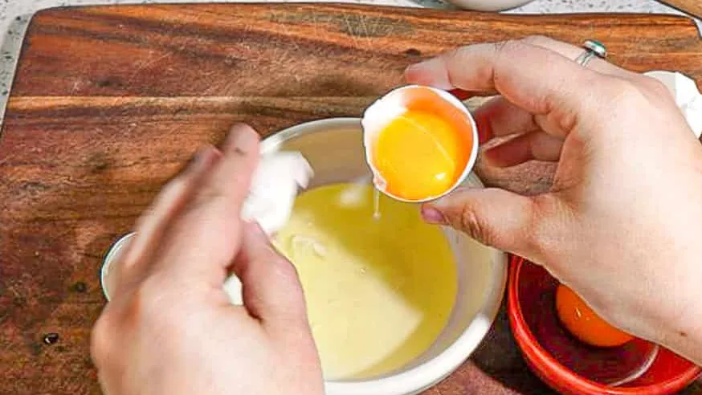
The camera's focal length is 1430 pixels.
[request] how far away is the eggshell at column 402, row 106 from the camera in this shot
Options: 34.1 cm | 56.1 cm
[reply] 56.1 cm
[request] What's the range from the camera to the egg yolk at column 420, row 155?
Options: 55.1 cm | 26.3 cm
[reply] 55.1 cm
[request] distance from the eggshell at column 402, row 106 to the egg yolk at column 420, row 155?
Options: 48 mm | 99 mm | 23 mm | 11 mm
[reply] 23 mm
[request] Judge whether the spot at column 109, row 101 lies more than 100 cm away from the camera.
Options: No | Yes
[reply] No
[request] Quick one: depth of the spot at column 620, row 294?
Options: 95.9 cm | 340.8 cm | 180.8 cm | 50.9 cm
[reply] 50.9 cm
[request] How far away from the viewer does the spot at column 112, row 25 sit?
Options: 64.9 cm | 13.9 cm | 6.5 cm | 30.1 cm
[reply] 64.9 cm
